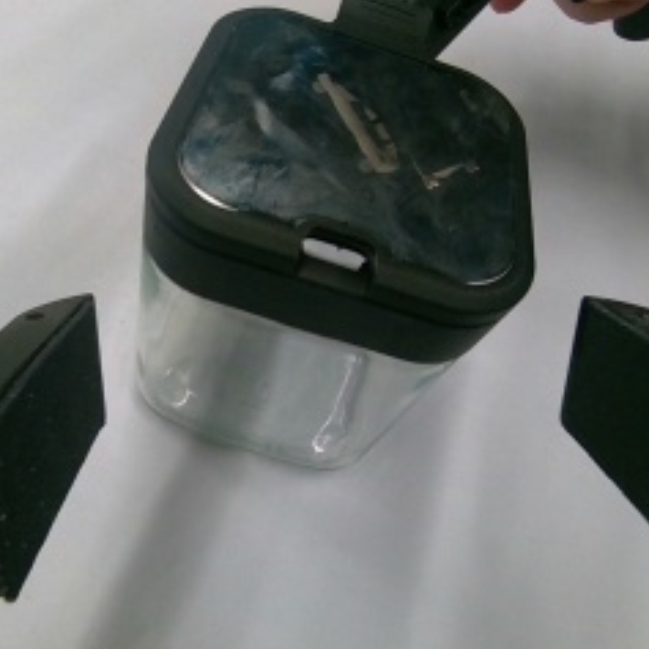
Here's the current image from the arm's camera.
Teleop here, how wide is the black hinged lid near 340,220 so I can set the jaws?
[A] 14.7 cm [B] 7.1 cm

B

